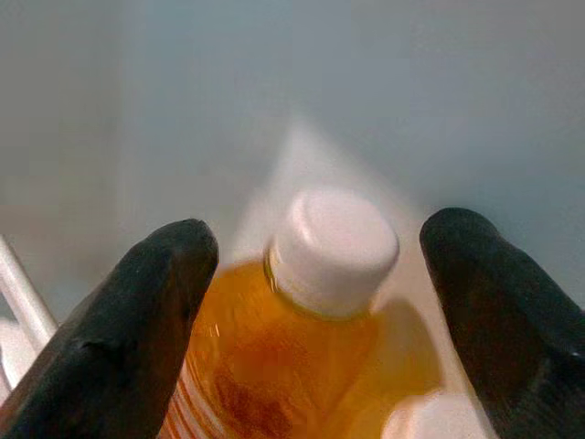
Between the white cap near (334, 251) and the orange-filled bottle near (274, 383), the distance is 3.5 cm.
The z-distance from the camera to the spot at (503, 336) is 6.5 cm.
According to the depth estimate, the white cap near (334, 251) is 8.1 cm from the camera.
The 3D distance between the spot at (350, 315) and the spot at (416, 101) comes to 5.9 cm.
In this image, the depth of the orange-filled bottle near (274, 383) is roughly 8.6 cm.
